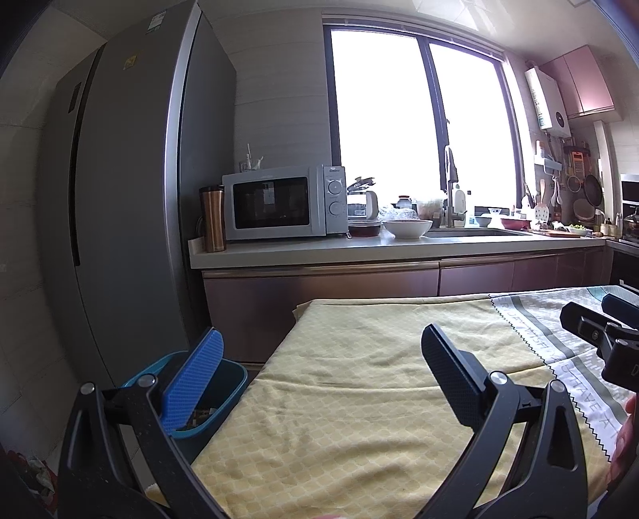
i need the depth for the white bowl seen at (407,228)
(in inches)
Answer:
30.9 inches.
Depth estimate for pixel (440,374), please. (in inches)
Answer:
3.4 inches.
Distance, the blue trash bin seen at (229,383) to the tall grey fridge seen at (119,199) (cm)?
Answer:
60.4 centimeters.
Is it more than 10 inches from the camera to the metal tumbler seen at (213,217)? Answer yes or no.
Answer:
Yes.
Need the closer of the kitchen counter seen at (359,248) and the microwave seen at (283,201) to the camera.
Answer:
The kitchen counter.
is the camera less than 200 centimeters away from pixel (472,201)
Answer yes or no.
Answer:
Yes.
